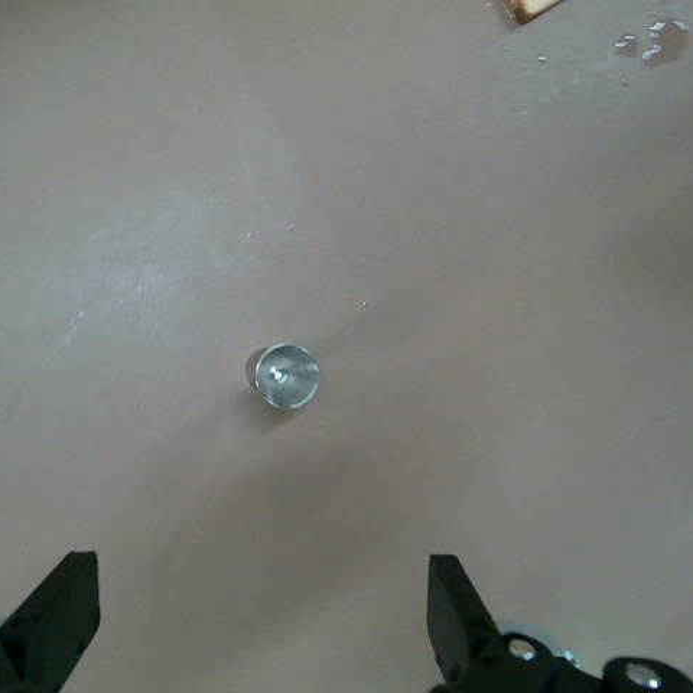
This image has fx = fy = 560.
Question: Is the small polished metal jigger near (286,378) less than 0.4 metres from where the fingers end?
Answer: Yes.

